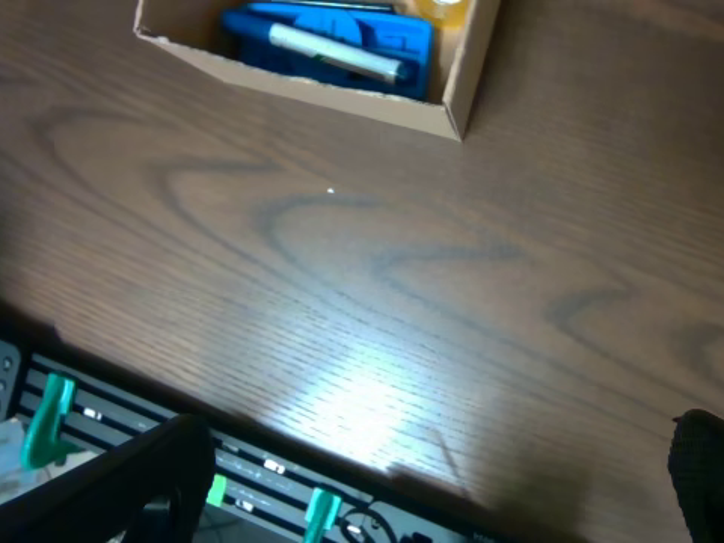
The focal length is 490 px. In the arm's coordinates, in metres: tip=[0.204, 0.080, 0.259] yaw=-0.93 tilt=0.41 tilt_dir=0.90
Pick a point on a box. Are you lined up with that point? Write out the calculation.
Box: pixel (177, 23)
Where the gripper would land: (477, 303)
Offset right in the picture ≈ -0.188 m
Offset up in the picture ≈ 0.180 m
Picture right, in the arm's axes = (cos(yaw), sin(yaw)) = (cos(-0.93), sin(-0.93)) = (0.598, -0.802)
Picture up, in the arm's axes = (-sin(yaw), cos(yaw)) = (0.802, 0.598)
Move = offset right · picture right + offset up · picture up = -0.188 · (0.598, -0.802) + 0.180 · (0.802, 0.598) = (0.032, 0.258) m
Goal = tip + move = (0.204, 0.080) + (0.032, 0.258) = (0.236, 0.338) m
Distance to move = √(0.032² + 0.258²) = 0.260 m
Lined up (within 0.02 m)? 0.260 ≥ 0.02, so no
